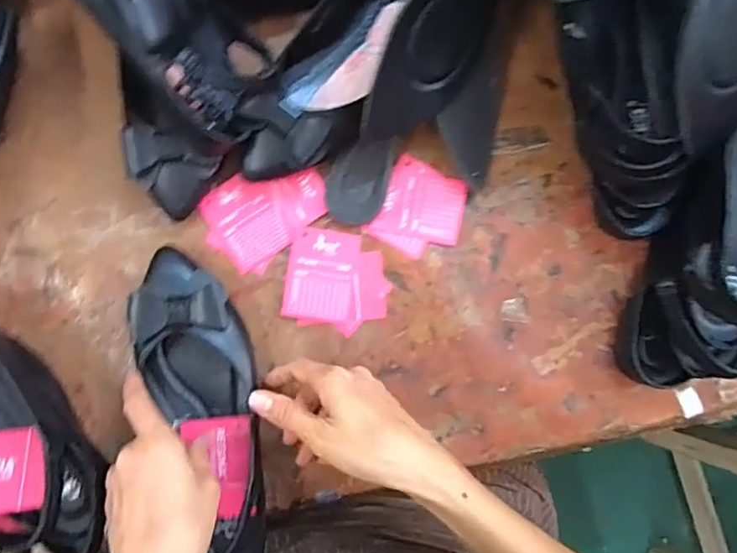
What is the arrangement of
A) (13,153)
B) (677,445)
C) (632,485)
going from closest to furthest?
(13,153)
(677,445)
(632,485)

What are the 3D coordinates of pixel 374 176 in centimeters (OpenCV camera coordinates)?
(0.3, -8.3, 47.0)

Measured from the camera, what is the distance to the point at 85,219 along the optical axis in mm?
454

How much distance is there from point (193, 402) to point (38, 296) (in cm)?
15.8

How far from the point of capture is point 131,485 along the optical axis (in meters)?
0.349

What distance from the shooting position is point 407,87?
0.416 meters

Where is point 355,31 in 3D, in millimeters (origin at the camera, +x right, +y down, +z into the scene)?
(-13, -204, 469)

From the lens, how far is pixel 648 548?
1.136 meters

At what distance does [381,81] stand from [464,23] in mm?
81

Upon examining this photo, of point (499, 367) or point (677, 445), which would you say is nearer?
point (499, 367)

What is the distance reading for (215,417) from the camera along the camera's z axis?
1.451 ft

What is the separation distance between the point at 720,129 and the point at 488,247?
0.578 ft

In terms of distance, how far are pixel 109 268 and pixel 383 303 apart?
9.05 inches

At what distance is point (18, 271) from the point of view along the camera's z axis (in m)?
0.450

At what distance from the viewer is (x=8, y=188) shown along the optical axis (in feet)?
1.470

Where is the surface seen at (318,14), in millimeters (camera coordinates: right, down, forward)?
(-42, -208, 446)

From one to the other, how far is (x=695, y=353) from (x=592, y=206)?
0.463ft

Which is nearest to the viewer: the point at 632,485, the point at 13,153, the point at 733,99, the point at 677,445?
the point at 733,99

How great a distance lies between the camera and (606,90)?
0.446 meters

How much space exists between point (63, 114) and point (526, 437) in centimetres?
47.2

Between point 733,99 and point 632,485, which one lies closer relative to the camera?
point 733,99

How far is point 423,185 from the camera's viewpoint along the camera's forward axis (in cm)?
47.9
